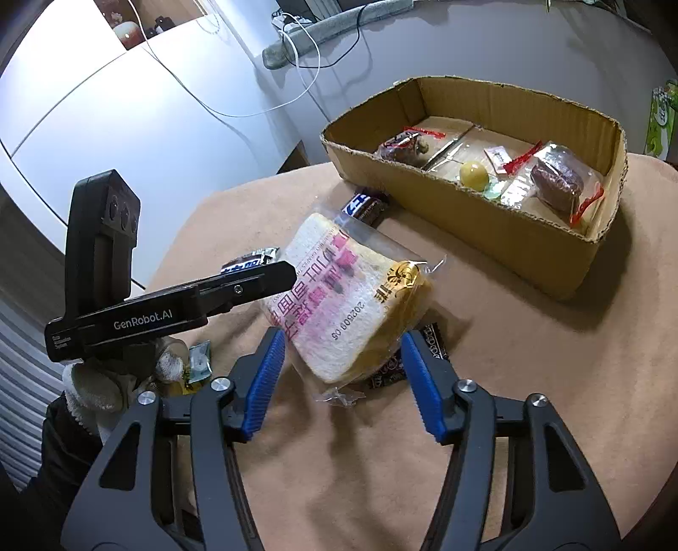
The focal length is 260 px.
Prompt: Give the depth of the spot at pixel (319, 108) relative to the camera.
Response: ~641 mm

Prompt: Give the depth of the spot at pixel (502, 429) relative to the camera.
Response: ~59 mm

Prompt: Give the depth of the spot at pixel (307, 207) relative to the camera.
Response: ~279 mm

Prompt: Give the depth of the spot at pixel (343, 441) relative to the camera.
Response: ~133 mm

Prompt: Give the depth of the spot at pixel (384, 153) relative to the camera.
Response: ~219 mm

Prompt: Give the depth of the spot at pixel (157, 303) relative to the camera.
Response: ~97 mm

